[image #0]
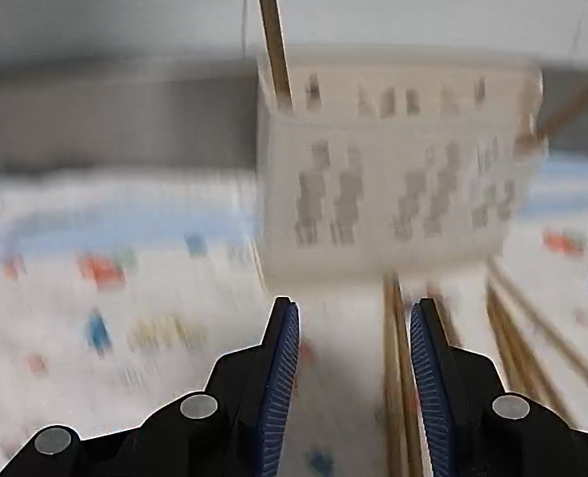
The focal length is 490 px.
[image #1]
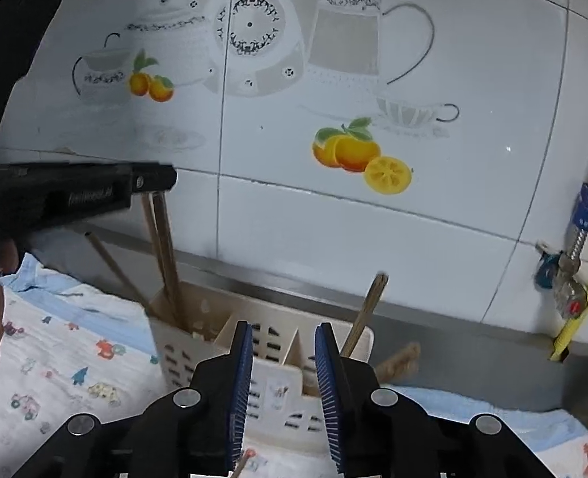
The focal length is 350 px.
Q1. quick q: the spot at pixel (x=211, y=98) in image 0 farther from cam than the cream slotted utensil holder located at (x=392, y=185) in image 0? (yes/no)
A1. Yes

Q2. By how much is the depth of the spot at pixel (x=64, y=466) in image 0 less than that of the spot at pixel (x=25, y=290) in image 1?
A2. 0.391m

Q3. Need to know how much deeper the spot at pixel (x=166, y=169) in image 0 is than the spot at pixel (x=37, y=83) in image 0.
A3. ~0.070m

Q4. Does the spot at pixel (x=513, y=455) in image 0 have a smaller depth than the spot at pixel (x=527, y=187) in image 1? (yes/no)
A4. Yes

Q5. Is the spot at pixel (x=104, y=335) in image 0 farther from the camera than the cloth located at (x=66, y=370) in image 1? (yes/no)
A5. No

